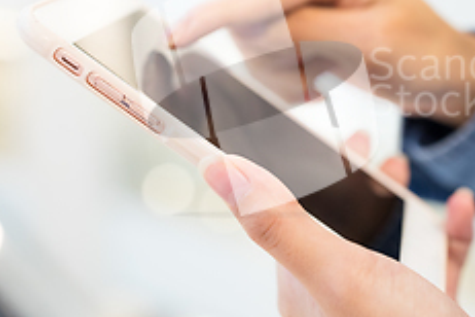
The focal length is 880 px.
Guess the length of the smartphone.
Roughly 14.5 centimeters.

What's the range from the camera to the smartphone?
Roughly 27.0 centimeters.

